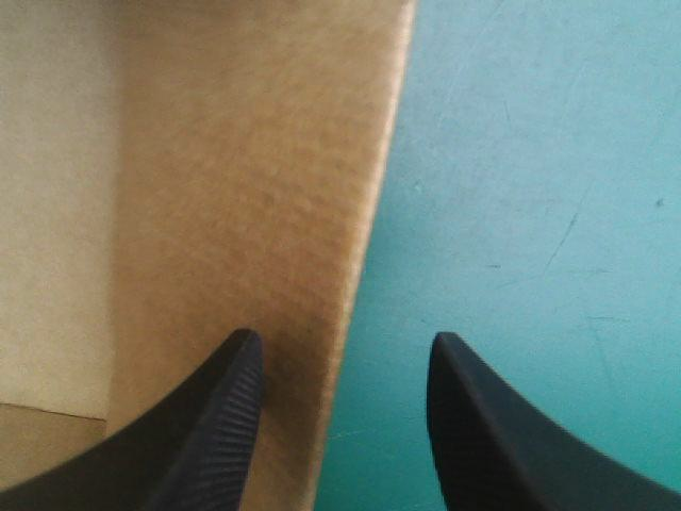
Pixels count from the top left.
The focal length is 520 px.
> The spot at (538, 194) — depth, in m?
around 0.224m
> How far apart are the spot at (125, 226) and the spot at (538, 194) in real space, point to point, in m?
around 0.171m
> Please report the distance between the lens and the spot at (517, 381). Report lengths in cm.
around 23.6cm
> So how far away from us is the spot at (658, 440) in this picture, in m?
around 0.241m
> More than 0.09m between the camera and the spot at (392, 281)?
yes
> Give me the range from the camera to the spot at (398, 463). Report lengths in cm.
around 24.0cm
